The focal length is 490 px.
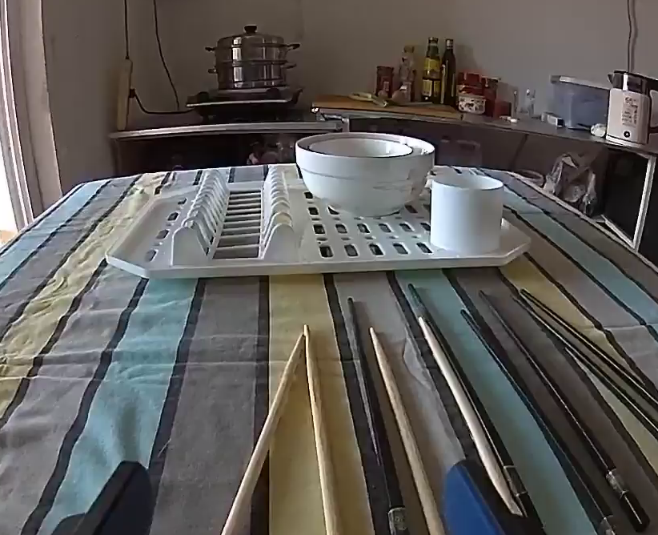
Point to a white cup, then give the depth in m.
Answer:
[465, 215], 0.420 m

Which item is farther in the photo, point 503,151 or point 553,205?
point 503,151

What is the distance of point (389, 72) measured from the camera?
5.615 feet

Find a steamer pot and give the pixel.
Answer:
[254,64]

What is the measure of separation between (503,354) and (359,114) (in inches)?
46.44

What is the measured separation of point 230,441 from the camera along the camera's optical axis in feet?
0.749

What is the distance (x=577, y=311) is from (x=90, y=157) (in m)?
1.386

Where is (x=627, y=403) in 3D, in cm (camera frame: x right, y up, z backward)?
(18.8, -7.7, -25.8)

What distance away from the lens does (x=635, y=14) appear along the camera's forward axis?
59.02 inches

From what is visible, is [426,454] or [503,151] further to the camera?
[503,151]

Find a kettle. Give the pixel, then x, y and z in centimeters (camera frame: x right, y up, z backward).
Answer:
[631,109], at (93.6, 52.0, -126.5)

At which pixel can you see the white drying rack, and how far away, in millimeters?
(223, 260), 410 millimeters

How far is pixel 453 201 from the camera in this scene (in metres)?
0.419

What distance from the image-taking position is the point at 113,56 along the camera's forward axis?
1379 millimetres

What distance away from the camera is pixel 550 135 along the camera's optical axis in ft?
4.393

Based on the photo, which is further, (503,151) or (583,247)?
(503,151)

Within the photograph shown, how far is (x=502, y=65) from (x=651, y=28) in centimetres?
71.7

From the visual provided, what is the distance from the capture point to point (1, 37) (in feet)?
3.292

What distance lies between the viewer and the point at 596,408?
0.256 meters

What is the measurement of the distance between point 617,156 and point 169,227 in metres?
1.751

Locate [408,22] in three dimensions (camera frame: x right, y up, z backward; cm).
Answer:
(30.3, 91.7, -166.1)
